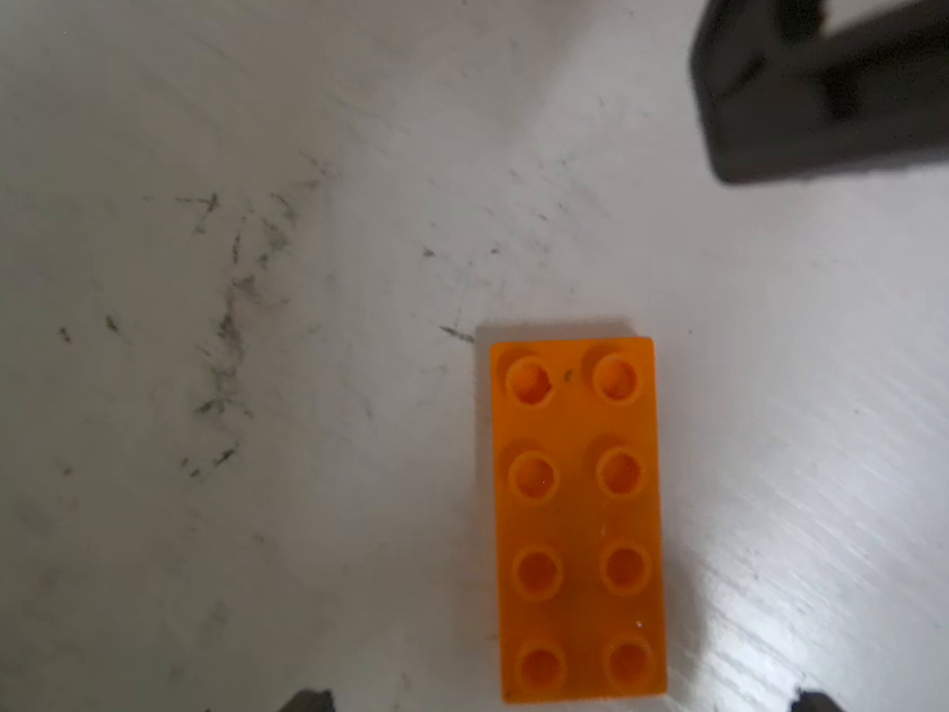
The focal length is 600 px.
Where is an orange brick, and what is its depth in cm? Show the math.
Location: (574, 391)
Edge pixels: (497, 523), (660, 517)
Span in the image = √((660 - 497)² + (523 - 517)²) = 163 px
True span ≈ 2.9 cm
Depth = focal length · true span / span in the image = 600 · 2.9 / 163 = 10.7 cm
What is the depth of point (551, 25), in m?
0.120
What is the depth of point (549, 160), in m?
0.119
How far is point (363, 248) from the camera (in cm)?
11.7
